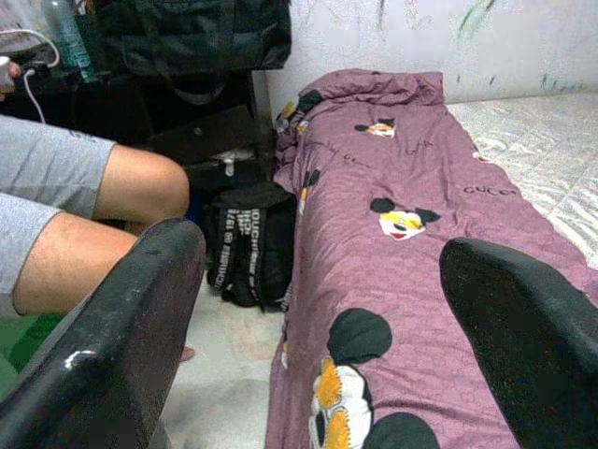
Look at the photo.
Give me the range from the camera to the surface at column 444, row 267. Measure in cm.
10.1 centimeters
Give me the range from the camera to the surface at column 339, row 244. Measure in cm.
70.4 centimeters
Give me the range from the camera to the surface at column 281, row 306. Measure in cm.
113.7 centimeters
Give me the range from the camera to the surface at column 58, row 16. Measure in cm.
95.4 centimeters
